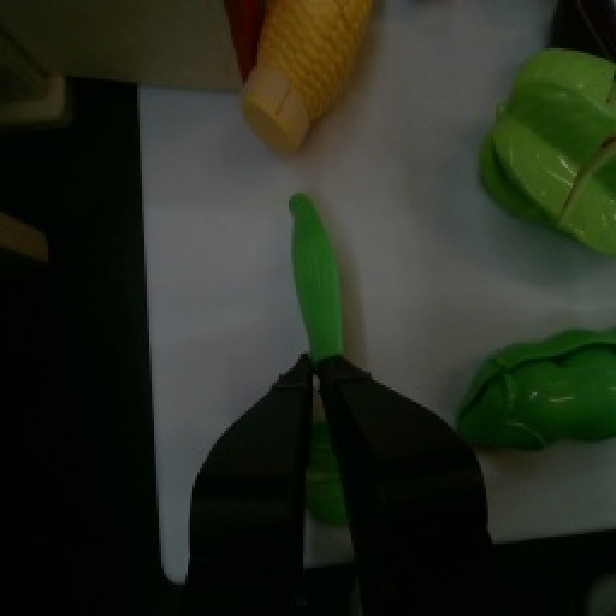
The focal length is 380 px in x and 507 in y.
Give a pixel on a white mat, and its distance along the optical axis in cm.
Answer:
x=212, y=338, 17 centimeters
need distance the spot at pixel x=345, y=162 to the yellow corn cob @ x=316, y=63
No need to be exact. Tell me briefly.
Answer:
approx 4 centimeters
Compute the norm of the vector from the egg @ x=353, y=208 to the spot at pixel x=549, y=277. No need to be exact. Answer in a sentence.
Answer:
I don't see the egg anywhere in the frame.
